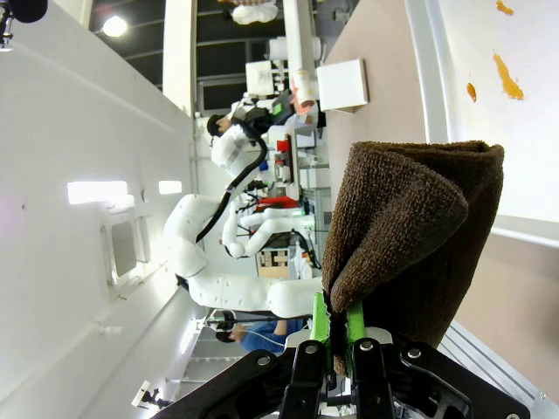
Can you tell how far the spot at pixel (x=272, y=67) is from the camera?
479.3 cm
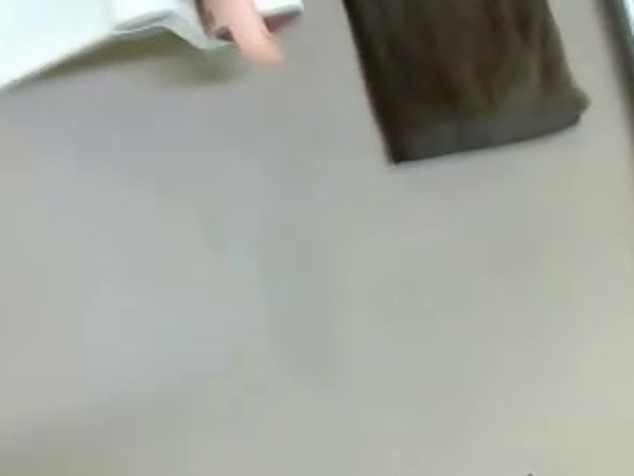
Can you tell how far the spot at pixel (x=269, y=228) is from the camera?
39.5 cm
